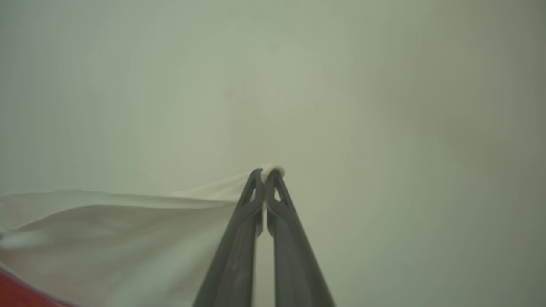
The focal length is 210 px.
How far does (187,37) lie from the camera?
40.0 centimetres

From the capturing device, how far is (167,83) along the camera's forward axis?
409 millimetres

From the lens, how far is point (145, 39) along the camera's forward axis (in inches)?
15.87

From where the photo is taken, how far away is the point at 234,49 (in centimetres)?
39.5

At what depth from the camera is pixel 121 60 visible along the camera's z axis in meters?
0.407

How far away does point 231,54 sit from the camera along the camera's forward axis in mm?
395

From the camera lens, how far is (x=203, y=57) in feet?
1.310

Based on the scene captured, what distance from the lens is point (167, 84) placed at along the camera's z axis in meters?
0.409

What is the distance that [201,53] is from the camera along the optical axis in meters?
0.399
